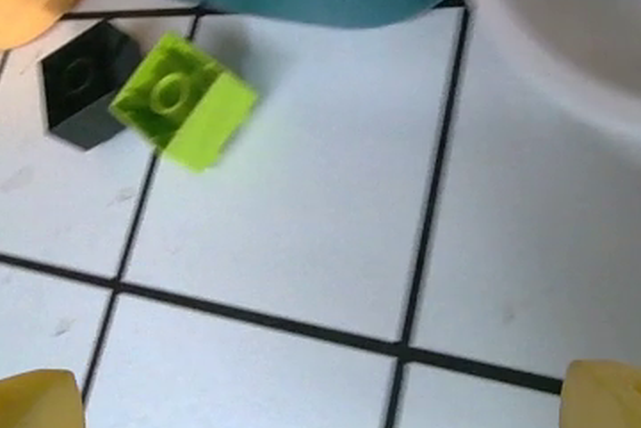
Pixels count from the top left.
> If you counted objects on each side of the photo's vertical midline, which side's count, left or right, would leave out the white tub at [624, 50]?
left
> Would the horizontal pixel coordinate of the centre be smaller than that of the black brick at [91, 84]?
no
